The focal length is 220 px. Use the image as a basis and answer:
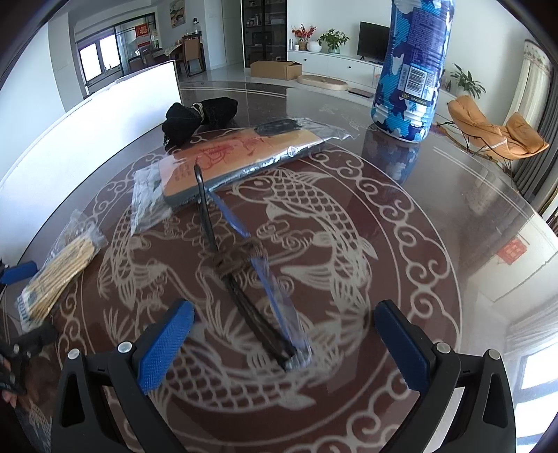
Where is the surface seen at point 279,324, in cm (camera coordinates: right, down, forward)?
(-0.2, 4.7, 11.0)

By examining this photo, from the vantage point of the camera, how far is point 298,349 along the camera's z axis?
102 mm

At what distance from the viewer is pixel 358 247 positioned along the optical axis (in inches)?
5.45

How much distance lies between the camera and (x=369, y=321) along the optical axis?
0.109 metres

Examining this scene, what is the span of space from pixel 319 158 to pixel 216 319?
169 mm

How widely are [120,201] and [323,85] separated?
8.274 ft

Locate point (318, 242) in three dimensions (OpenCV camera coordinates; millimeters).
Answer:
(24, 3, 141)

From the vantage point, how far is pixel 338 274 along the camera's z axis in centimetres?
12.7

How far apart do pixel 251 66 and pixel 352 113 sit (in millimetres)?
2995

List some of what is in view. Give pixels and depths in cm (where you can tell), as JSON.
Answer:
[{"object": "blue-and-white patterned bottle", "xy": [412, 70]}, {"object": "orange flat packet", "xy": [241, 157], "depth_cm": 17.7}]

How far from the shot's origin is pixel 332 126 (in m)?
0.243

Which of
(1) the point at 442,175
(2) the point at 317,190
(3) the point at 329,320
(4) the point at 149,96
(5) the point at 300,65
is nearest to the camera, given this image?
(3) the point at 329,320

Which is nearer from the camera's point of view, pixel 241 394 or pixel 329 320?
pixel 241 394

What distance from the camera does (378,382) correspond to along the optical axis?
0.088m

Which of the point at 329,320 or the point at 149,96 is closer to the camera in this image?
the point at 329,320

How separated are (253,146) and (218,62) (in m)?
4.819

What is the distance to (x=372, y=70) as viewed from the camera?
68.14 inches

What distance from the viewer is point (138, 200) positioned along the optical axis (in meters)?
0.161
